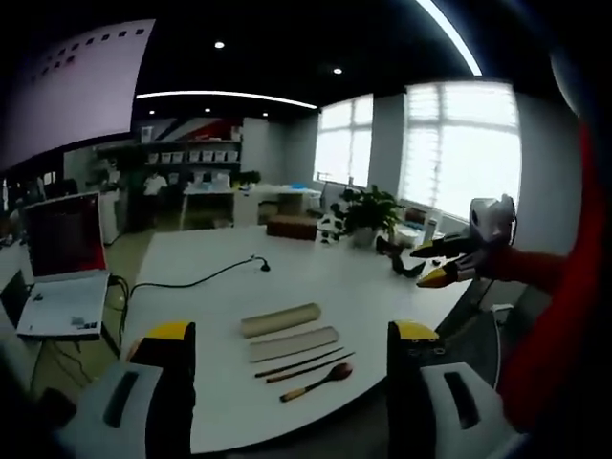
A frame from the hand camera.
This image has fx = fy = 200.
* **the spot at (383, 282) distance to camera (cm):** 77.7
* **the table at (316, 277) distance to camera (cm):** 78.8
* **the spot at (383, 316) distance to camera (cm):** 56.7
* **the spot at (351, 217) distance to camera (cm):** 113.9
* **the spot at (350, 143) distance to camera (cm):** 360.4
